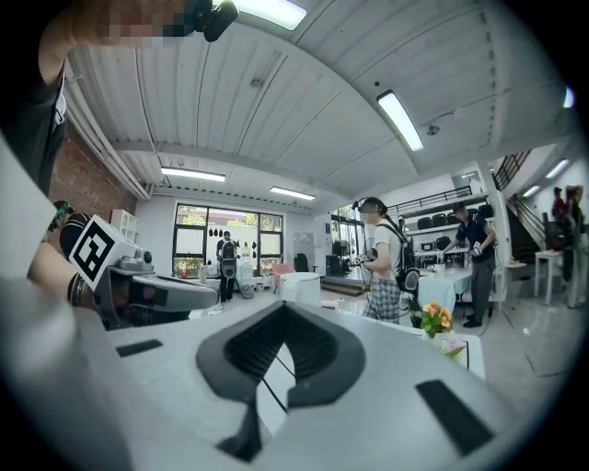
I need the actual distance from the spot at pixel [234, 202] to the spot at pixel [324, 209], not the on-screen one. Measure in m. Reply in plain English. Around 2.99 m, point to point.
Looking at this photo, is the spot at pixel [221, 178] or the spot at pixel [234, 202] farther from where the picture was taken? Reply in plain English. The spot at pixel [234, 202], I'd say.
How far apart are the spot at pixel [221, 178] and the spot at pixel [296, 160] in real space, point to point? Measure in m. Reply in plain English. 1.46 m
